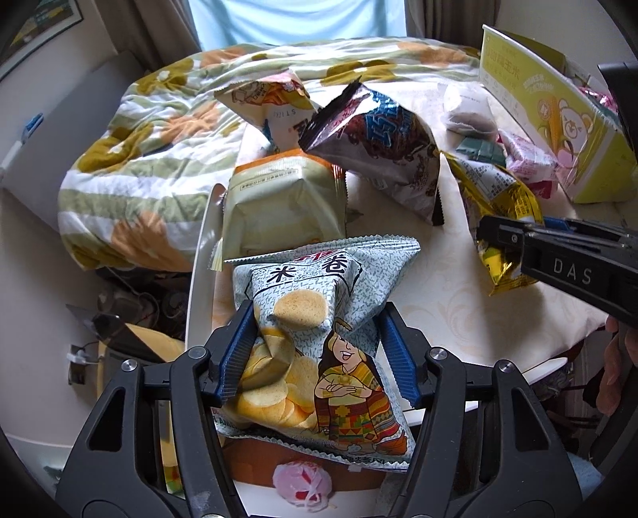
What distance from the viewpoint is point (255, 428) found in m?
0.076

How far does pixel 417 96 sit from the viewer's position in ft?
0.971

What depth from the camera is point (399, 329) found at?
0.090 meters

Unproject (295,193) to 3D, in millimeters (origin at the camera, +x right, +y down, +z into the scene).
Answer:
(-16, -33, 162)

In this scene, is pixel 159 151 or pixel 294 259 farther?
pixel 159 151

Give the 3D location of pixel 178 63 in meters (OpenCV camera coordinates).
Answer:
(-0.684, -0.874, 0.799)

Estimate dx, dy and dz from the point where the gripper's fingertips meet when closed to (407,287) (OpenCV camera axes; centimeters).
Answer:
(6.7, -0.2, 4.4)

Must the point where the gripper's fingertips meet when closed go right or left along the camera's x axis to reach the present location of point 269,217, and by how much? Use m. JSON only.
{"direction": "left", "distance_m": 0.035}

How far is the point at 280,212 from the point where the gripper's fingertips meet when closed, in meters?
0.072

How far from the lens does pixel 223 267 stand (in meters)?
0.175

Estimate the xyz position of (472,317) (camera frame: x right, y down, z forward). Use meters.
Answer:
(0.116, 0.056, 0.153)

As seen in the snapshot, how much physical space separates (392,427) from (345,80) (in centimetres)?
83.6

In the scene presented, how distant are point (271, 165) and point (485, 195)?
6.28 inches

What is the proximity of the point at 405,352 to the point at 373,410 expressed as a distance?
0.080 ft

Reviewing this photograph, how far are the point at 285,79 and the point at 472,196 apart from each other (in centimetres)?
20.1

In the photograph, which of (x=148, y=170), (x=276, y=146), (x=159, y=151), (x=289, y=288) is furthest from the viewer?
(x=159, y=151)

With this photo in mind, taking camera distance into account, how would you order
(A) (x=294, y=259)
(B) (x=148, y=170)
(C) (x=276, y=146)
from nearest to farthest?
(A) (x=294, y=259)
(C) (x=276, y=146)
(B) (x=148, y=170)

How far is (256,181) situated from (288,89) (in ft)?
0.353

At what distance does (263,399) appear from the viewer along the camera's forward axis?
0.074 meters

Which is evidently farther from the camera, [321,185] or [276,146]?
[276,146]

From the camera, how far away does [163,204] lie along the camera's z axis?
546 millimetres

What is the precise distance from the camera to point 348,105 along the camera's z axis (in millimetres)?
173

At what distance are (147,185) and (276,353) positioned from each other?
0.718 meters

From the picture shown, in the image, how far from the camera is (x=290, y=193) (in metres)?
0.162

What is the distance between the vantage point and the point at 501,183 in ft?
0.439

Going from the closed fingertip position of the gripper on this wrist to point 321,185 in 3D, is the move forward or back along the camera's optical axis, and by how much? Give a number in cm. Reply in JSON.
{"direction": "forward", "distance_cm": 3.5}

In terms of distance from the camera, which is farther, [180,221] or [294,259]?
[180,221]
